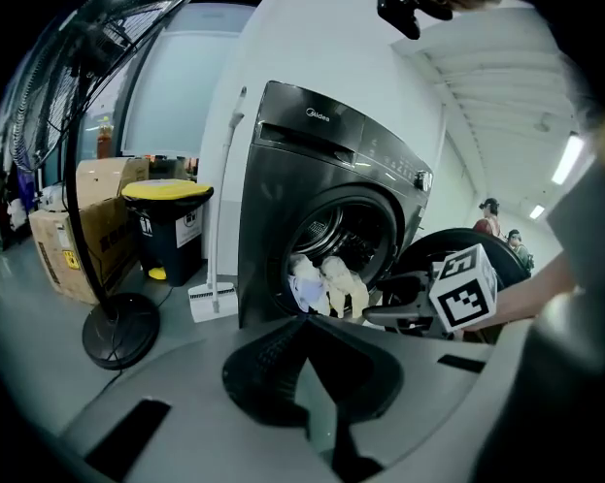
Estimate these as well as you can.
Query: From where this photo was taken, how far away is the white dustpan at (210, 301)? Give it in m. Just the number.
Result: 0.615
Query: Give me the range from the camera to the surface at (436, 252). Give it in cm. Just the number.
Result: 33.0
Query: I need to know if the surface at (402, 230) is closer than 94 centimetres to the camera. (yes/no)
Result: yes
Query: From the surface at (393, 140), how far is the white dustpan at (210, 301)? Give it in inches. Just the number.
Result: 36.2
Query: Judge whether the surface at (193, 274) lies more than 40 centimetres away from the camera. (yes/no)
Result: yes
